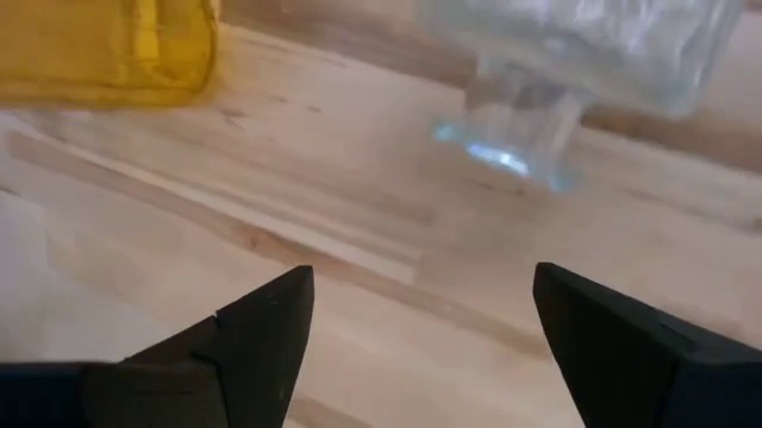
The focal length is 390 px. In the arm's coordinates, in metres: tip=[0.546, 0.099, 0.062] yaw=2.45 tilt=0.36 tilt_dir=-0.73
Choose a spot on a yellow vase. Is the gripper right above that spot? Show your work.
Yellow vase: pixel (97, 52)
Where the gripper would land: (463, 214)
Offset right in the image ≈ -0.112 m
Offset up in the image ≈ 0.062 m
Image right, in the arm's axes = (cos(yaw), sin(yaw)) = (cos(2.45), sin(2.45)) = (-0.770, 0.638)
Image up, in the arm's axes = (-sin(yaw), cos(yaw)) = (-0.638, -0.770)
Move = offset right × image right + offset up × image up = -0.112 × (-0.770, 0.638) + 0.062 × (-0.638, -0.770) = (0.047, -0.119) m
New position = tip + move = (0.546, 0.099) + (0.047, -0.119) = (0.593, -0.020) m
Distance to move = √(0.047² + (-0.119)²) = 0.128 m
Lined up (within 0.02 m)? 0.128 ≥ 0.02, so no
